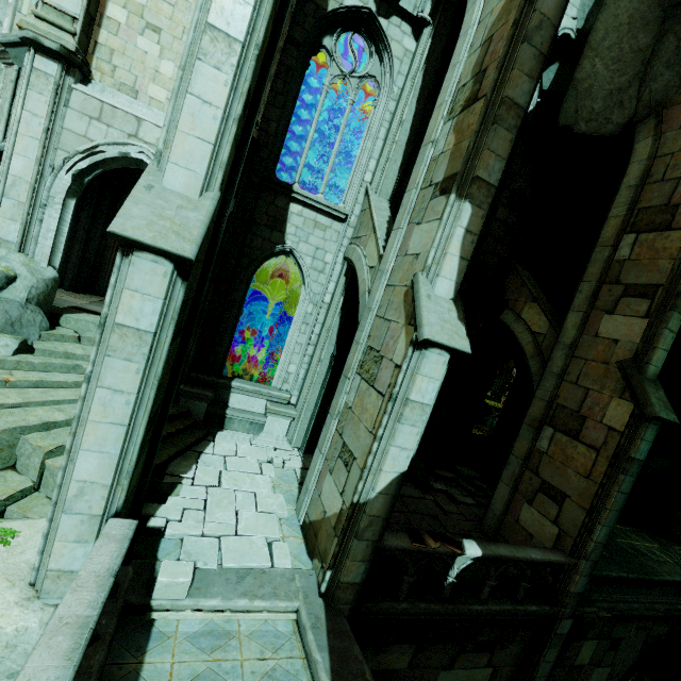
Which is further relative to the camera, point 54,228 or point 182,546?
point 54,228

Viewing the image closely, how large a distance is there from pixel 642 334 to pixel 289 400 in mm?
9447

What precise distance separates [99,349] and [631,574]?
12963 millimetres

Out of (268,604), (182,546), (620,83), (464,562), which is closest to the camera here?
(268,604)

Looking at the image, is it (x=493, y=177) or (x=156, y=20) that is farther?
(x=156, y=20)

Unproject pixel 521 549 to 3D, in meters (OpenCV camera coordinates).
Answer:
(3.96, 4.57, 7.44)

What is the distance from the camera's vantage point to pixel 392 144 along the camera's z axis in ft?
33.4

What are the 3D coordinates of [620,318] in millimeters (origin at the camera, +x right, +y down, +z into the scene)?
(6838, -532, 8305)

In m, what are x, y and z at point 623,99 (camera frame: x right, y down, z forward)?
(7.71, -6.58, 9.30)

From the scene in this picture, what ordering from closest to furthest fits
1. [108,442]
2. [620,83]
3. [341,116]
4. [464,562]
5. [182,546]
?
[108,442] < [182,546] < [464,562] < [620,83] < [341,116]

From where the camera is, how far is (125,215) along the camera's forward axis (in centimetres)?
387

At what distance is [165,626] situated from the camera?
5.00m

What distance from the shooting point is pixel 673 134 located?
27.5 feet

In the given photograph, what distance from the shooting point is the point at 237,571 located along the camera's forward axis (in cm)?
594

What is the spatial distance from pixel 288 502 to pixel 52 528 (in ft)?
16.0

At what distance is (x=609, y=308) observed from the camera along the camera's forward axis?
8.62 meters

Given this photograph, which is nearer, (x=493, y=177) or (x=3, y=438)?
(x=493, y=177)

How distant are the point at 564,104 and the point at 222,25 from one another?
10584 millimetres

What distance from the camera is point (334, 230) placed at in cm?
1072

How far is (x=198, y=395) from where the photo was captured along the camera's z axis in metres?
9.81

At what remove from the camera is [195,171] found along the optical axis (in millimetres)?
4375

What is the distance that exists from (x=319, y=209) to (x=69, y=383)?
7988 millimetres

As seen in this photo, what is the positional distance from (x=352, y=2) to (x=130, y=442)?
1224 cm
